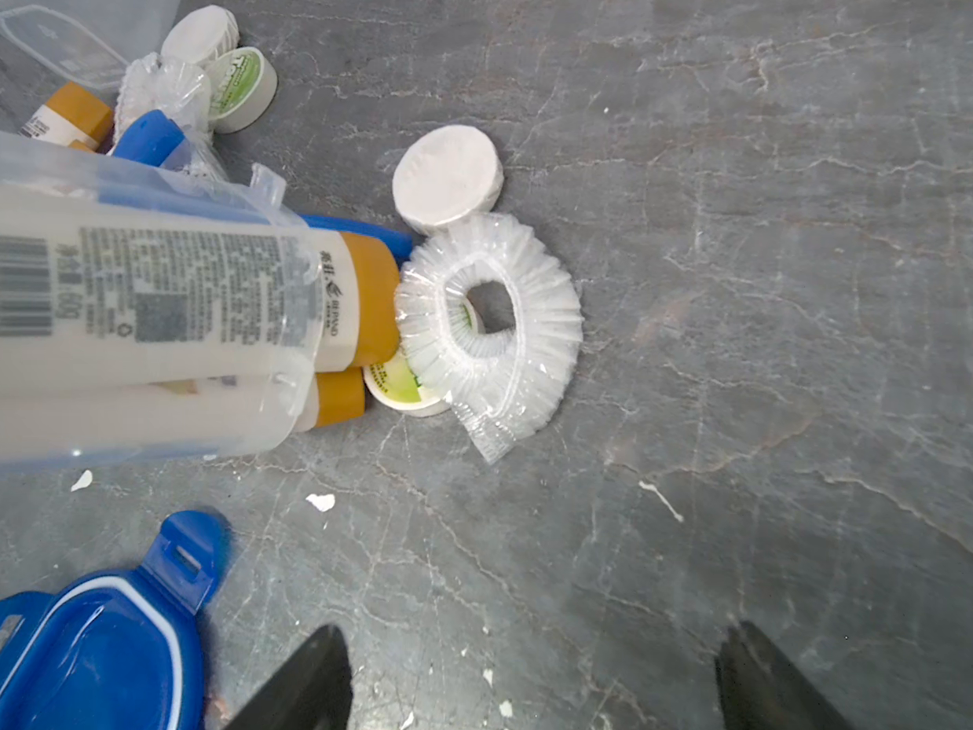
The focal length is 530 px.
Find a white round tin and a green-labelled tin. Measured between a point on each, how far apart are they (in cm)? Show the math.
White round tin: pixel (446, 177), depth: about 20.5 cm
Green-labelled tin: pixel (400, 379), depth: about 17.8 cm
Difference across the image: about 7.3 cm
Depth difference = 20.5 - 17.8 = 2.7 cm
Total distance = sqrt(difference across the image^2 + depth difference^2) = sqrt(7.3^2 + 2.7^2) = 7.8 cm
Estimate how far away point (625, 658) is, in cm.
14.4
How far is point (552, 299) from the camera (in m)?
0.167
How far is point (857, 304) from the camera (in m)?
0.159
